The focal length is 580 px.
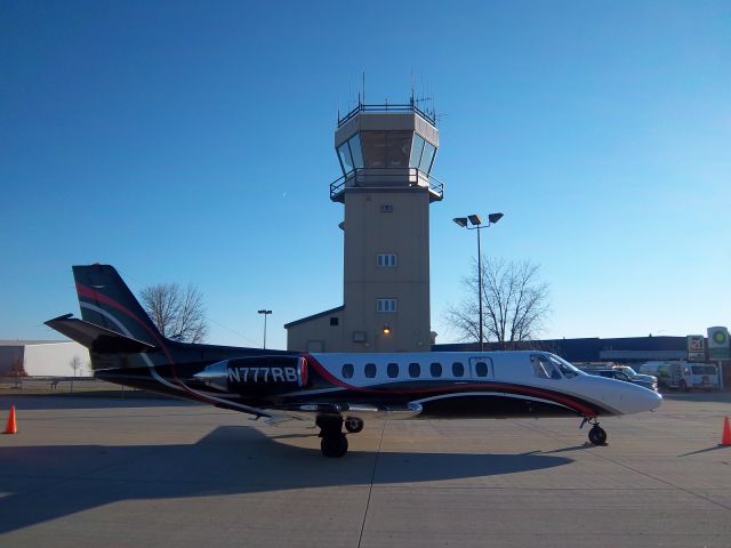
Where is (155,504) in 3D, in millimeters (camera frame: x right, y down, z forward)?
(-3287, 3609, 9031)

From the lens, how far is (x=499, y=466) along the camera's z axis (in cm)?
1227

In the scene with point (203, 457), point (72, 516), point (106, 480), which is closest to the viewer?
point (72, 516)

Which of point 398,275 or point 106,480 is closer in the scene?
point 106,480

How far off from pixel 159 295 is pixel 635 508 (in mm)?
54157

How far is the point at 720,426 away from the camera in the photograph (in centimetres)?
2005

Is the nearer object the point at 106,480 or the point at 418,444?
the point at 106,480

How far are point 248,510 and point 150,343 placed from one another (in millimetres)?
8508

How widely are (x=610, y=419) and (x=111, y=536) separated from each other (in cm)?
1948

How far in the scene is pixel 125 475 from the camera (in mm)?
11172

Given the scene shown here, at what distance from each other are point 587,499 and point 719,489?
2.64 meters

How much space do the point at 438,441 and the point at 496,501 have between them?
276 inches

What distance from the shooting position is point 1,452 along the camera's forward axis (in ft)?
44.9

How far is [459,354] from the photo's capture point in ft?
50.9

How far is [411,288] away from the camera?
1471 inches

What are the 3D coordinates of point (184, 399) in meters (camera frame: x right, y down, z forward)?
(-4.89, 3.38, 15.56)

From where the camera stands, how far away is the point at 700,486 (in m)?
10.1

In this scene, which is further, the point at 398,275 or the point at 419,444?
the point at 398,275

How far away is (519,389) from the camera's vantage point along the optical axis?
1486cm

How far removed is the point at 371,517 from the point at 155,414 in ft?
58.9

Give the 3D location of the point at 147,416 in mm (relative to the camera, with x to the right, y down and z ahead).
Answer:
(-8778, 5737, 23234)

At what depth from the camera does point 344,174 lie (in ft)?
135

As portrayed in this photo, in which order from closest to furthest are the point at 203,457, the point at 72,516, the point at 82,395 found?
1. the point at 72,516
2. the point at 203,457
3. the point at 82,395
